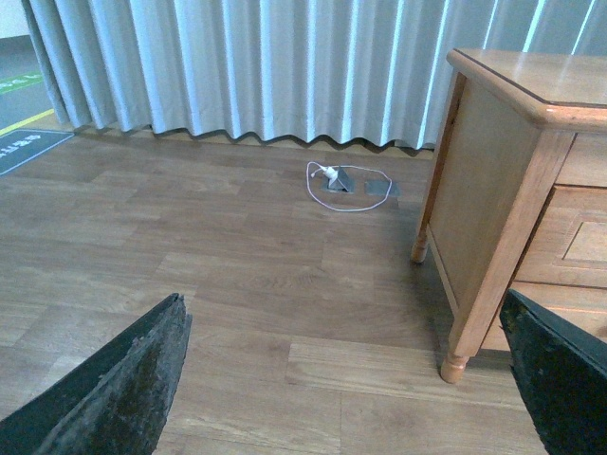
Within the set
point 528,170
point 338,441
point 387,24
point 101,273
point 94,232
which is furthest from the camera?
point 387,24

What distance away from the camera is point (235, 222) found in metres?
1.166

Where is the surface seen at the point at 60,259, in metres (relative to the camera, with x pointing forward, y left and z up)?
(0.987, 0.639, -0.069)

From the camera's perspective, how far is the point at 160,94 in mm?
1643

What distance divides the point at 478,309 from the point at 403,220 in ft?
2.155

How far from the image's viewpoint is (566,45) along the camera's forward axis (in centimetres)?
129.2

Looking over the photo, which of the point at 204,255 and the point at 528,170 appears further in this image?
the point at 204,255

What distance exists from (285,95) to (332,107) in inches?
8.17

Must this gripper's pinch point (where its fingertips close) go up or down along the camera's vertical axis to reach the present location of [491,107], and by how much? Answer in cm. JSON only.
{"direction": "up", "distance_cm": 20.6}

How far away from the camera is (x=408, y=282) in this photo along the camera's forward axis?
3.143 ft

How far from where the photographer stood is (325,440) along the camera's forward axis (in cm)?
61.4

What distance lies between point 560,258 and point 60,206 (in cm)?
133.4

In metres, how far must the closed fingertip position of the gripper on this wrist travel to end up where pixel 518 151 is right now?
0.460

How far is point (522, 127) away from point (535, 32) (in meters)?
1.161

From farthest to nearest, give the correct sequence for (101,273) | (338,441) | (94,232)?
(94,232), (101,273), (338,441)

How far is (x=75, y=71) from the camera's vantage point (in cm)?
164.2

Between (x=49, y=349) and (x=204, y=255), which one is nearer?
(x=49, y=349)

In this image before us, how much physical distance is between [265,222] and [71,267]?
1.752 feet

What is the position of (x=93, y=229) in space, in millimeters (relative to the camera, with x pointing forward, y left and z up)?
(1102, 615, 9)

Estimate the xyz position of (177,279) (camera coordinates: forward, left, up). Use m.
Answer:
(0.940, 0.312, -0.115)

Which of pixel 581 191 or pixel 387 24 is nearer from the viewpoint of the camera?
pixel 581 191

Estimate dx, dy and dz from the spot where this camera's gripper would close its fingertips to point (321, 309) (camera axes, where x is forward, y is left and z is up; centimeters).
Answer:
(77.0, -3.3, -15.7)

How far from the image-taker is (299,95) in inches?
63.05

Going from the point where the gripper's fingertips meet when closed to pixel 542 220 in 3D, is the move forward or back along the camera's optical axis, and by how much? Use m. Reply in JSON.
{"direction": "forward", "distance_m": 0.379}

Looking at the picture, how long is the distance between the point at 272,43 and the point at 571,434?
1.631 metres

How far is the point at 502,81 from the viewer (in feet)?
1.646

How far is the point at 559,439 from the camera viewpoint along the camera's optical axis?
0.261ft
